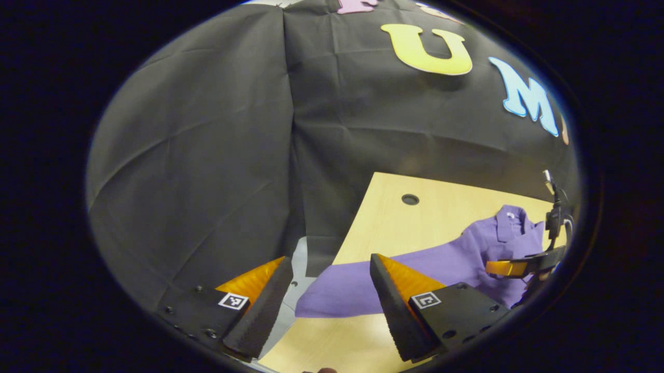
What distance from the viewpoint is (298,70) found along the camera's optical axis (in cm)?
61.5

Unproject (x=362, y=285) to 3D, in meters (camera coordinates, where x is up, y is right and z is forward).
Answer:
(-0.210, 0.060, 0.276)

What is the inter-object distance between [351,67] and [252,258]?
1.087 metres

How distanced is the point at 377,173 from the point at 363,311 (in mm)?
601

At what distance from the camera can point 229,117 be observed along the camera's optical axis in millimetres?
473

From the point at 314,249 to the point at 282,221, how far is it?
0.414m

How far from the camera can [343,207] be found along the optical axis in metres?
0.982

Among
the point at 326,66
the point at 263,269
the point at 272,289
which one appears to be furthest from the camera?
the point at 326,66

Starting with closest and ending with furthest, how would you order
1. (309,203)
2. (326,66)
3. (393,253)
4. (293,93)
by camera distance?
(393,253), (326,66), (293,93), (309,203)

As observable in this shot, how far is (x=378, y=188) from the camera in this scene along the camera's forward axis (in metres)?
0.605

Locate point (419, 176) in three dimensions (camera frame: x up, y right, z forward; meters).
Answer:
(0.073, 0.379, 0.651)

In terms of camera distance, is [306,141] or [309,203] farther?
[309,203]

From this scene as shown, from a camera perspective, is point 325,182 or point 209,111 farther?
point 325,182

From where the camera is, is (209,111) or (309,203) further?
(309,203)

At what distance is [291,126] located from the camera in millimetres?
795

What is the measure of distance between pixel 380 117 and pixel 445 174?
1.260ft

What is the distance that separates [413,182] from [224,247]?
0.827 meters

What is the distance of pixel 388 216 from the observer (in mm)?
474

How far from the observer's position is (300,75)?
630 mm

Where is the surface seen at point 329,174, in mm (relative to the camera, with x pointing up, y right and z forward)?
(106, -14, 884)

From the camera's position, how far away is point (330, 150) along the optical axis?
0.802 m

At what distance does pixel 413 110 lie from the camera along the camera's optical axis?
0.517 metres

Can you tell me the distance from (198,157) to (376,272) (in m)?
0.597
